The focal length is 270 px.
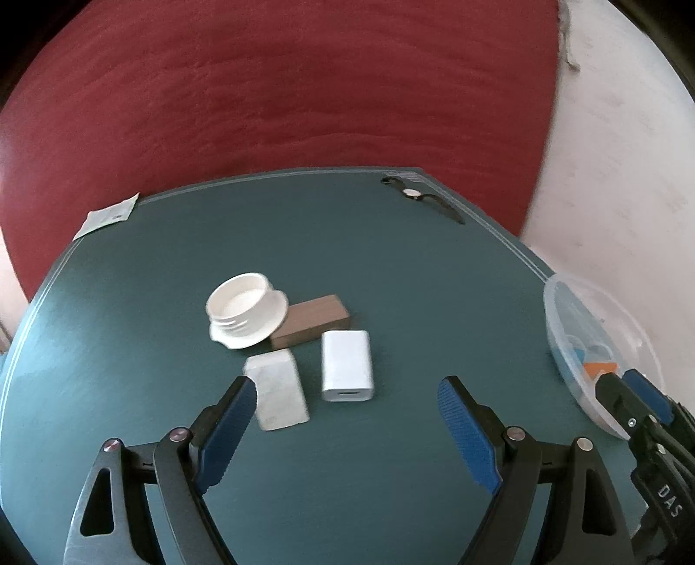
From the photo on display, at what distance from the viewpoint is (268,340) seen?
0.19 m

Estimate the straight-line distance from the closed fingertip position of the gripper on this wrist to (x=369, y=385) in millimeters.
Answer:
28

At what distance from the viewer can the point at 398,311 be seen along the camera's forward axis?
8.96 inches

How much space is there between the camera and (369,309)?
8.89 inches

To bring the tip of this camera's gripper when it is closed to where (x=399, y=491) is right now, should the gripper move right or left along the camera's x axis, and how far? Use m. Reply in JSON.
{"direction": "right", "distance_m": 0.028}

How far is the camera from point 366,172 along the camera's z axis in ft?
1.63

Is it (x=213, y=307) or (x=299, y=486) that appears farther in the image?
(x=213, y=307)

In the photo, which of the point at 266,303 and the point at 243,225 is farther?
the point at 243,225

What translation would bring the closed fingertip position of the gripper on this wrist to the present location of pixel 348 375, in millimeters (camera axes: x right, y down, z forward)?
(0, 6, 24)

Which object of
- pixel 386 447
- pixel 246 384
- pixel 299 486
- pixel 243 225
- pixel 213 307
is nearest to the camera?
pixel 246 384

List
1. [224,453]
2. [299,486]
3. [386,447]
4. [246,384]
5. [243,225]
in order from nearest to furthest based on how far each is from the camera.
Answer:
[224,453]
[246,384]
[299,486]
[386,447]
[243,225]

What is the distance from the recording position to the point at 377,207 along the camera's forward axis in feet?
1.23

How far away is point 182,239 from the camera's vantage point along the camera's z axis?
289 mm

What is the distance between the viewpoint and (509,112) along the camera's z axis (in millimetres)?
497

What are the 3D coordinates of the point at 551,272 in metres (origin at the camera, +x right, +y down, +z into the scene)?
(0.291, -0.048, 0.304)

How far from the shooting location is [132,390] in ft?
0.47

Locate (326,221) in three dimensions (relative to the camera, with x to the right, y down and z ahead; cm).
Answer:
(-2.9, -10.8, 33.2)

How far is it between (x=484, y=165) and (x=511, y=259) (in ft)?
1.51

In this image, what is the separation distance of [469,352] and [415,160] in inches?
20.42

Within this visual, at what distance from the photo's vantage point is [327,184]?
1.397 ft

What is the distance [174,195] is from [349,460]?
1.659ft

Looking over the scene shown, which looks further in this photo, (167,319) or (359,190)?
(359,190)

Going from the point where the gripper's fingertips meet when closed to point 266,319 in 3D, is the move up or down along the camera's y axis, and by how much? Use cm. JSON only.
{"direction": "up", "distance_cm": 2.5}

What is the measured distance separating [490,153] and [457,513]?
784 mm

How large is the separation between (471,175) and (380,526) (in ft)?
2.50

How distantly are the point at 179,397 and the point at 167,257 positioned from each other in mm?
190

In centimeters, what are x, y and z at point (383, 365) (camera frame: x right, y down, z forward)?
(2.4, 4.2, 18.6)
